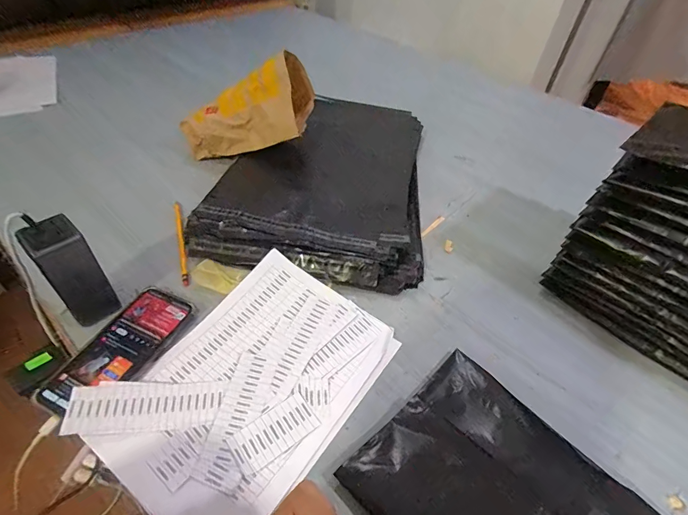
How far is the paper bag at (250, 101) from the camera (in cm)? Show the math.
Opposite edges: (194, 157), (309, 76)
Actual span across the view ≈ 25.1 cm
Span in the image = √((309 - 194)² + (157 - 76)²) = 141 px
Focal length ≈ 380 px
Depth = focal length · actual span / span in the image = 380 · 25.1 / 141 = 67.6 cm
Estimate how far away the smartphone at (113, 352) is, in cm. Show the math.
Opposite edges: (54, 414), (178, 296)
Actual span across the view ≈ 20.0 cm
Span in the image = √((178 - 54)² + (414 - 296)²) = 171 px
Depth = focal length · actual span / span in the image = 380 · 20.0 / 171 = 44.4 cm
